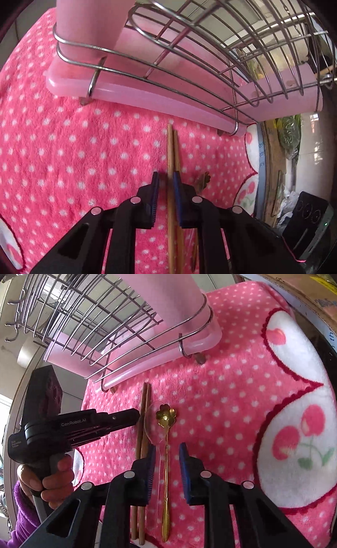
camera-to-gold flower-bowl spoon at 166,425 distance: 0.175 meters.
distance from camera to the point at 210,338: 0.143 meters.
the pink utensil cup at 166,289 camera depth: 0.095 meters.
